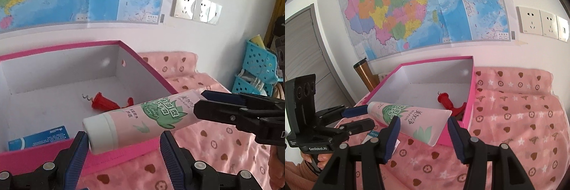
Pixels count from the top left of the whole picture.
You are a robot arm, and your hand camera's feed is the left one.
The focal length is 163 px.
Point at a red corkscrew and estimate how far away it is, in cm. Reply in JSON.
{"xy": [104, 102], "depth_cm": 31.9}
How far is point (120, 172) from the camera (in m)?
0.238
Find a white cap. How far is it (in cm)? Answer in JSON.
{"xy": [99, 135], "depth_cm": 11.8}
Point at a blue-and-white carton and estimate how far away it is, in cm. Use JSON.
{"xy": [37, 140], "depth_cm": 22.3}
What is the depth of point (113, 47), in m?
0.383
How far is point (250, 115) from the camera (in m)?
0.102
